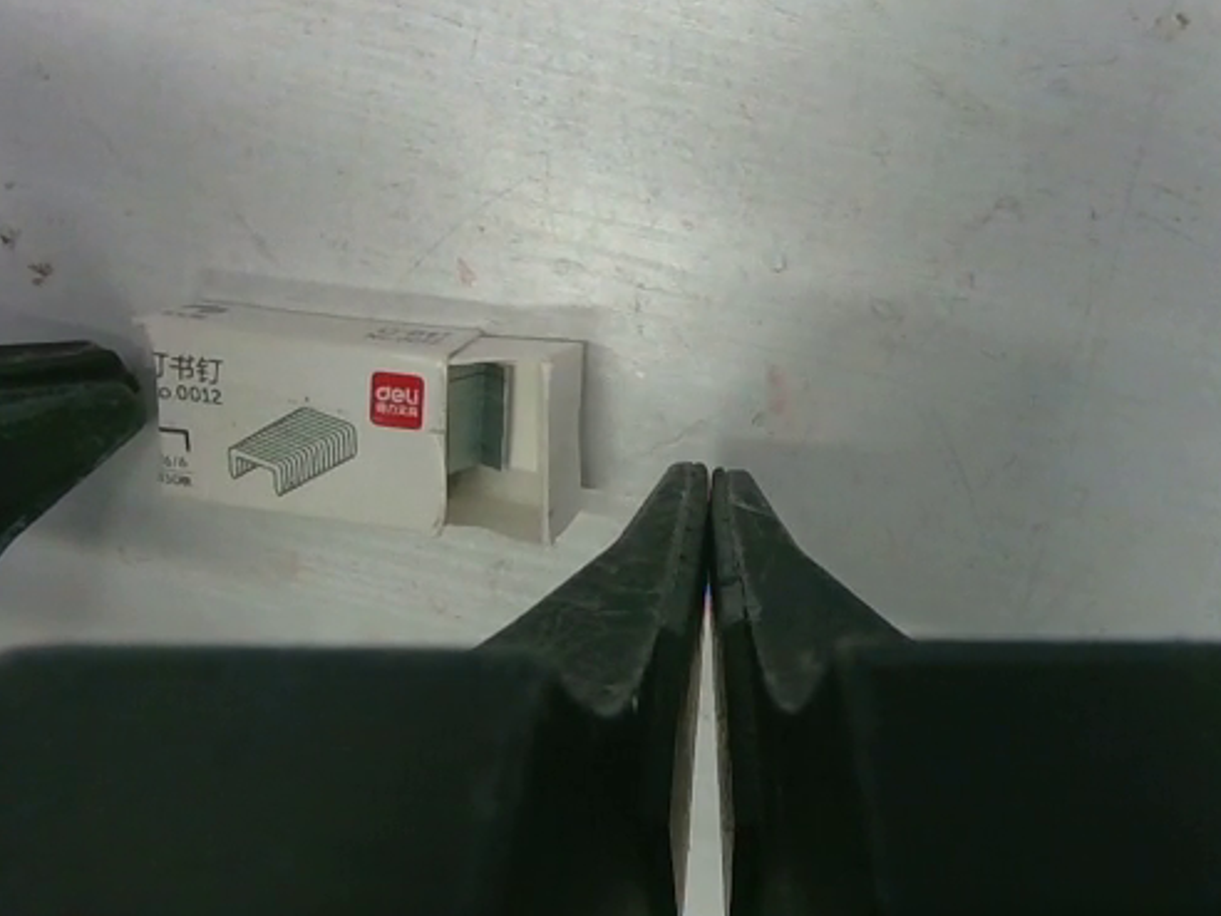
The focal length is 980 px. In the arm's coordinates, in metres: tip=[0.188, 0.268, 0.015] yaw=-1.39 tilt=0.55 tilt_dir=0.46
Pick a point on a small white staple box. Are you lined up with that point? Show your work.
Small white staple box: pixel (316, 415)
Spot straight below the gripper: (721, 453)
Gap right in the picture ≈ -0.060 m
Gap up in the picture ≈ 0.010 m
Picture right, in the arm's axes = (cos(yaw), sin(yaw)) = (cos(-1.39), sin(-1.39)) = (0.180, -0.984)
Picture up, in the arm's axes = (-sin(yaw), cos(yaw)) = (0.984, 0.180)
Move = gap right × picture right + gap up × picture up = -0.060 × (0.180, -0.984) + 0.010 × (0.984, 0.180) = (-0.001, 0.061) m
Target = tip + move = (0.188, 0.268) + (-0.001, 0.061) = (0.187, 0.329) m
Length of the move = √((-0.001)² + 0.061²) = 0.061 m
Lined up (within 0.02 m)? 0.061 ≥ 0.02, so no
